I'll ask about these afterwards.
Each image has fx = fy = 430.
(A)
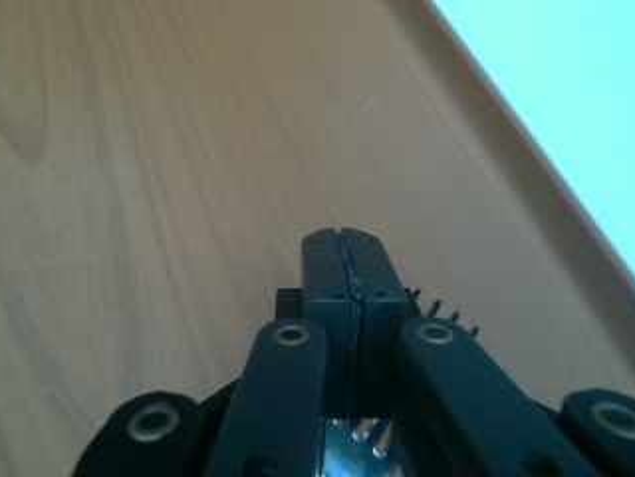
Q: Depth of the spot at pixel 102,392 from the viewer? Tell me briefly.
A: 12.1 centimetres, roughly.
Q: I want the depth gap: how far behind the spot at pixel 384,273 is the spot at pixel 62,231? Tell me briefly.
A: by 5.3 centimetres
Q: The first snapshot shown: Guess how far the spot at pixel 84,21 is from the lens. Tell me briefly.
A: Roughly 16.7 centimetres from the viewpoint.
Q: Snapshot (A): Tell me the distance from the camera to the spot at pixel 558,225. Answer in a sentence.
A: Its depth is about 14.0 centimetres.
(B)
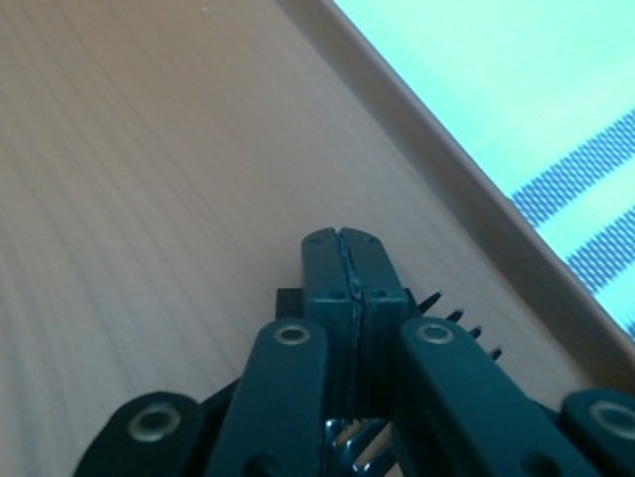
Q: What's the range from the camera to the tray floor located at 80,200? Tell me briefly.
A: Somewhere near 11.8 centimetres.
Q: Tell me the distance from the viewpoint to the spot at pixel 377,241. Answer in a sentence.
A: I'd say 9.7 centimetres.
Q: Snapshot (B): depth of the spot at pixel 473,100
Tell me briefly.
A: About 13.5 centimetres from the camera.
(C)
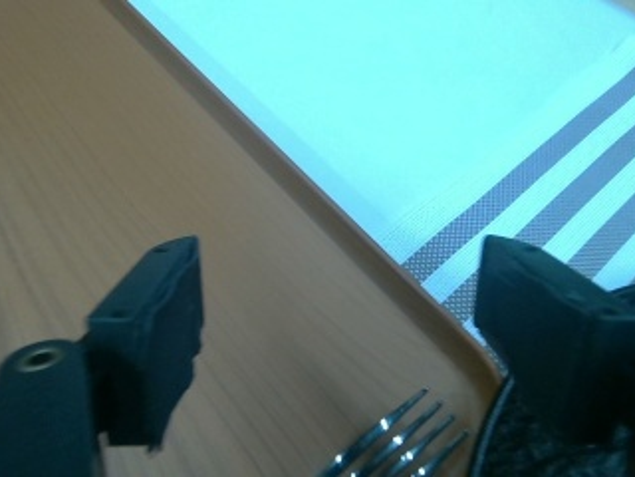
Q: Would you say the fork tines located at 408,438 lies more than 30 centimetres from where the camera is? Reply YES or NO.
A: NO
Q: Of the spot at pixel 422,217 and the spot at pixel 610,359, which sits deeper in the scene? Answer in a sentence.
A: I'd go with the spot at pixel 422,217.
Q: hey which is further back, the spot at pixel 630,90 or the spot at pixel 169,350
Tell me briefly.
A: The spot at pixel 630,90.
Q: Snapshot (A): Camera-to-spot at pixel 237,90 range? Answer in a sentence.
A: Its depth is about 15.7 centimetres.
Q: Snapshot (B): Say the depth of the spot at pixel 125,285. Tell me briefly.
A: Looks like 11.2 centimetres.
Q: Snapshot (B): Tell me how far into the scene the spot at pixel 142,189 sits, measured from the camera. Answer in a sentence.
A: It's 12.0 centimetres away.
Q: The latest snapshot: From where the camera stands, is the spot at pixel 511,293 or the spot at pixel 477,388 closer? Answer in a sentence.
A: The spot at pixel 511,293 is nearer.
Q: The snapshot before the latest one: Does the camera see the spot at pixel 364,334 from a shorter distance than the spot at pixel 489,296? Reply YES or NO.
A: YES
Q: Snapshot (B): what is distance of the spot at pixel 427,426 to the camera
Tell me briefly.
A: Close to 6.1 centimetres.
